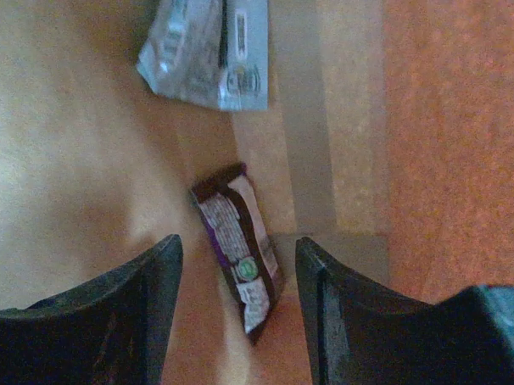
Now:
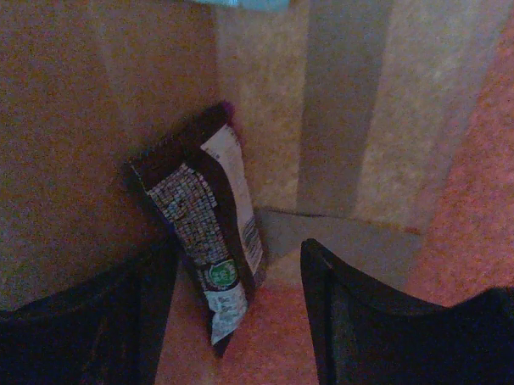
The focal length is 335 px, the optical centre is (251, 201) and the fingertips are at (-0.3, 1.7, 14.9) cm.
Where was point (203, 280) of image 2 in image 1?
[235, 274]
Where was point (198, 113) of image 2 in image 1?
[226, 167]
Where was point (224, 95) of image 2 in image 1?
[240, 158]
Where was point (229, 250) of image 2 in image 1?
[250, 249]
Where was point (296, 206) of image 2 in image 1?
[296, 229]
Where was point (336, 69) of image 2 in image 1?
[302, 134]
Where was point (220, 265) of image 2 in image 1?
[245, 260]
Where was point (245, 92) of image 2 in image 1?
[252, 155]
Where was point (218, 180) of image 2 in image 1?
[239, 203]
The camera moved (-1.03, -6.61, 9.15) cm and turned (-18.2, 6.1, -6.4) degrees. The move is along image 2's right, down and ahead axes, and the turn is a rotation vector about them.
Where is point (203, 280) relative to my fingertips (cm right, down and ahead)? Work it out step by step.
In image 1: (235, 274)
Lens distortion: small
With the camera's turn undone = (235, 274) rotated by (18.2, -6.1, 6.4) degrees = (197, 162)
Disparity in y = 162 − 280 = -118 px
Pixels from centre = 162 − 201 = -39 px
Depth = (focal length × move down − pixels from centre × move ahead) / disparity = (335 × (-6.61) − (-39) × 9.15) / (-118) = (-2214.35 − (-356.85)) / (-118) = -1857.5 / (-118) = 15.7 cm
Right of the camera = (x − centre x) × depth / focal length = (203 − 251) × 15.7 / 335 = -2.2 cm
Down from the camera = (y − centre y) × depth / focal length = (280 − 201) × 15.7 / 335 = 3.7 cm
Offset = (right, down, depth) − fingertips = (-2.2, 3.7, 15.7) − (-0.3, 1.7, 14.9) = (-1.9, 2.0, 0.8) cm
Between the fingers? no
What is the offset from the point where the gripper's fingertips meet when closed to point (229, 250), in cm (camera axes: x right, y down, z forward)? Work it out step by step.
In image 1: (250, 249)
Lens distortion: small
With the camera's turn undone = (250, 249) rotated by (18.2, -6.1, 6.4) degrees = (214, 139)
Disparity in y = 139 − 250 = -111 px
Pixels from centre = 139 − 201 = -62 px
Depth = (focal length × move down − pixels from centre × move ahead) / disparity = (335 × (-6.61) − (-62) × 9.15) / (-111) = (-2214.35 − (-567.3)) / (-111) = -1647.05 / (-111) = 14.8 cm
Right of the camera = (x − centre x) × depth / focal length = (229 − 251) × 14.8 / 335 = -1.0 cm
Down from the camera = (y − centre y) × depth / focal length = (250 − 201) × 14.8 / 335 = 2.2 cm
Offset = (right, down, depth) − fingertips = (-1.0, 2.2, 14.8) − (-0.3, 1.7, 14.9) = (-0.7, 0.5, -0.1) cm
Between the fingers? yes
